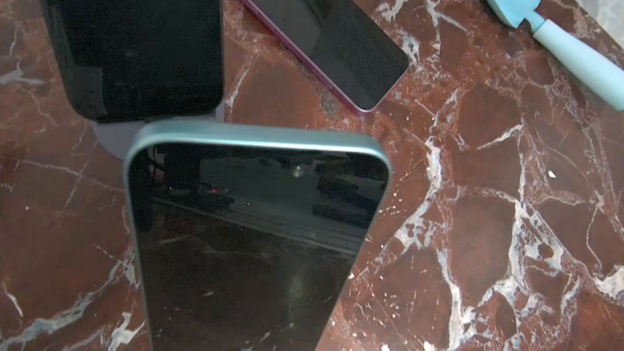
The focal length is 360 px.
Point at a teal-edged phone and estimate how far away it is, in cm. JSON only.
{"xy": [255, 204], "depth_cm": 9.9}
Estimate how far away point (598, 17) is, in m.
0.43
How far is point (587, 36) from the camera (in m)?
0.38
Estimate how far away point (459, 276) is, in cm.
25.9
